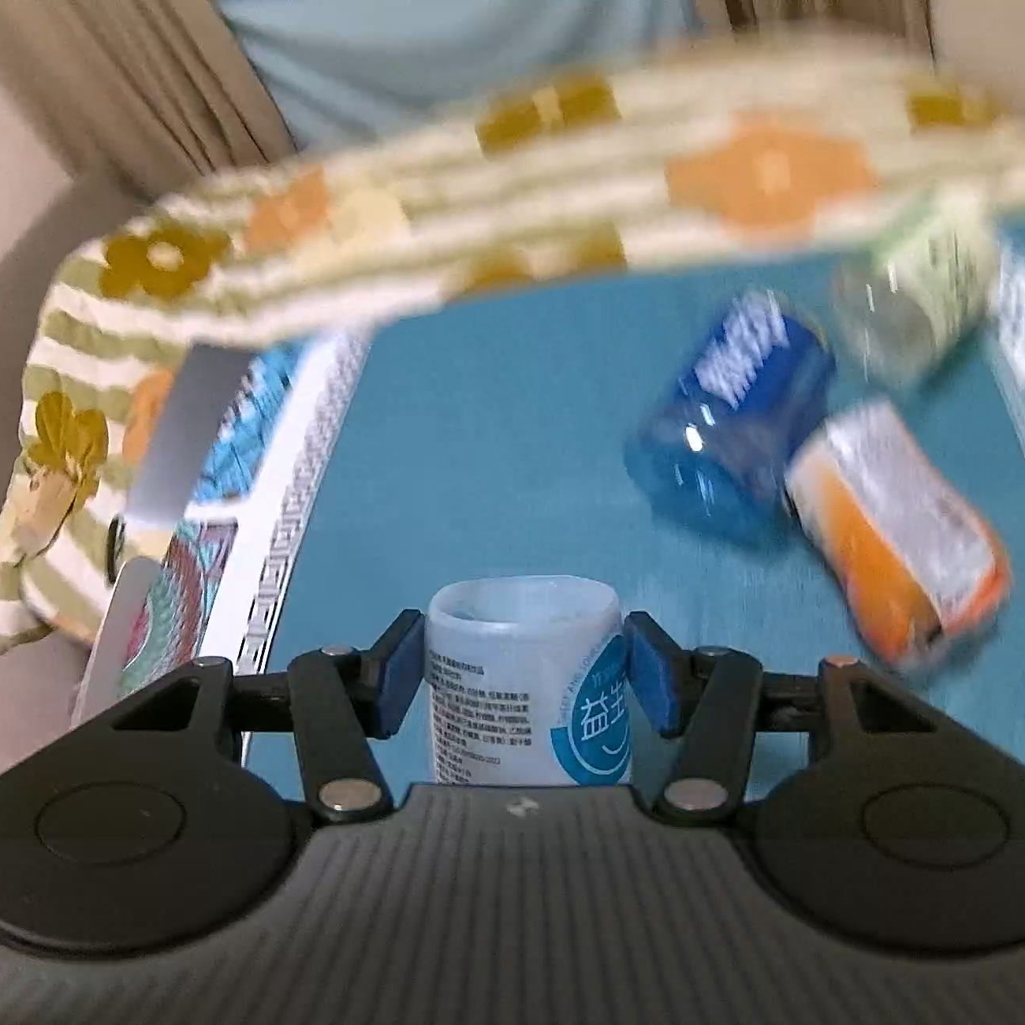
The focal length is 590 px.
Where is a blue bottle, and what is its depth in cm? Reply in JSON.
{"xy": [711, 453], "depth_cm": 19.4}
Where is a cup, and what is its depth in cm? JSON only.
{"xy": [523, 656], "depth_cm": 11.3}
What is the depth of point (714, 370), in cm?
20.7
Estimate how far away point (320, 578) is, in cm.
30.6
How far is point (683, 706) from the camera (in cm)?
9.3
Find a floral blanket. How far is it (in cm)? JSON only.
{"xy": [720, 150], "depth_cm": 68.0}
